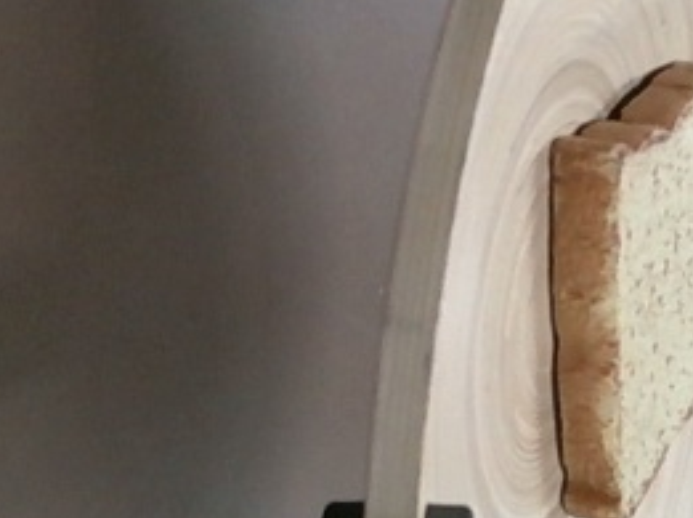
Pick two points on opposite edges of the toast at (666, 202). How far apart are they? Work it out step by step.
Actual size ≈ 10.5 cm
Edges: (666, 65), (666, 455)
Size in pixels = 455 - 65 = 390 px
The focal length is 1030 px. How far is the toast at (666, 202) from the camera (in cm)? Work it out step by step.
Depth = focal length · actual size / size in pixels = 1030 · 10.5 / 390 = 27.7 cm
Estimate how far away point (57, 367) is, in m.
0.289
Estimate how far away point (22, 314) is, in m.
0.275
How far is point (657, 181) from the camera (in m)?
0.250
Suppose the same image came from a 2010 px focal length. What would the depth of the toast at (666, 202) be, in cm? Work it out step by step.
Depth = focal length · actual size / size in pixels = 2010 · 10.5 / 390 = 54.1 cm
